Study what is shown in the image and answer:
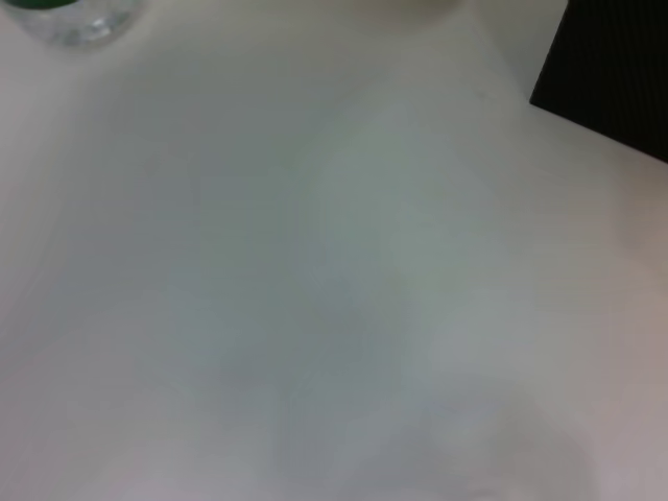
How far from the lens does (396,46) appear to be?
273mm

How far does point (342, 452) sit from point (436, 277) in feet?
0.24

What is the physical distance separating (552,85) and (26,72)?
0.726 feet

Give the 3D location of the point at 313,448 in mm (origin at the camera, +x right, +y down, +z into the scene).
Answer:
(-9, 67, 218)

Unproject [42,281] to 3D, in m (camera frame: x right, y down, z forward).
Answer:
(-0.115, 0.011, 0.245)

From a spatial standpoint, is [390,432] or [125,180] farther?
[125,180]

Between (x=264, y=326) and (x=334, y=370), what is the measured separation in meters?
0.03

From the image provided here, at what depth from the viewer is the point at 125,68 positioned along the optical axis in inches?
10.89

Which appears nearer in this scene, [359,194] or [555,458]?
[555,458]

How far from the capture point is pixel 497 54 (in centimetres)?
26.9

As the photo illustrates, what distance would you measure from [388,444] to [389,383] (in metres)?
0.02

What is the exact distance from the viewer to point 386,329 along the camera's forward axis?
0.23 m

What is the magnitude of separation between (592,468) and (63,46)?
272 millimetres

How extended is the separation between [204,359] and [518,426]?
0.11 m

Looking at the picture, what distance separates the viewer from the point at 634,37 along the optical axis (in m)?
0.20

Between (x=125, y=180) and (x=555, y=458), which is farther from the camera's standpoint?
(x=125, y=180)

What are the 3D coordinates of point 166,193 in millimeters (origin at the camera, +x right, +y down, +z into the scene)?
(-70, -24, 255)

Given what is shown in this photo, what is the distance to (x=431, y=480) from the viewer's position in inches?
8.37

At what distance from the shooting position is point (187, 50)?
0.913 ft

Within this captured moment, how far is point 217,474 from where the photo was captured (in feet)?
0.71

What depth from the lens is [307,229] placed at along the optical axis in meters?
0.25
